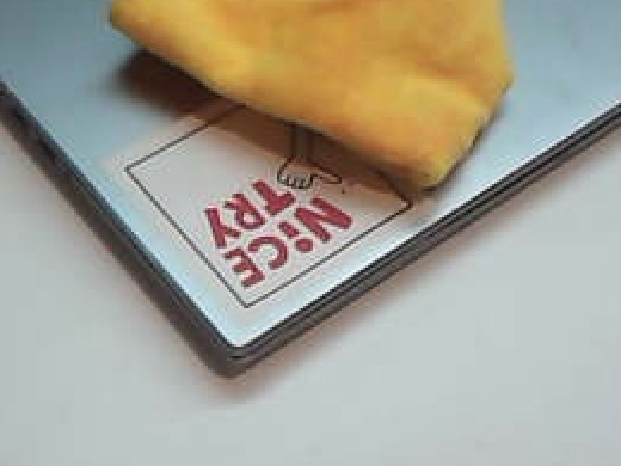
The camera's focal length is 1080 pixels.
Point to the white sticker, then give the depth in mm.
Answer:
(261,216), 388 mm
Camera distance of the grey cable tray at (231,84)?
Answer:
This image doesn't seem to have a grey cable tray in it.
